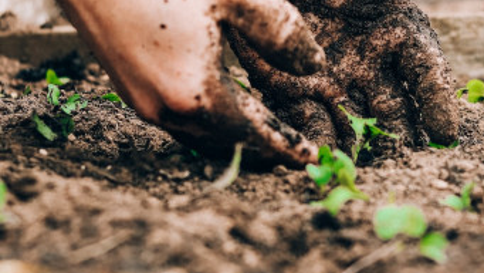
pixel (361, 84) / the small sprout at (410, 228) distance = 19.9 cm
farther item, pixel (361, 84) vs pixel (135, 41) = pixel (361, 84)
depth to the small sprout at (410, 228) = 52.6 cm
true distance pixel (51, 212) to pixel (135, 41) = 11.4 cm
depth at pixel (452, 242) = 54.3 cm
viewer distance to pixel (51, 212) = 54.2 cm
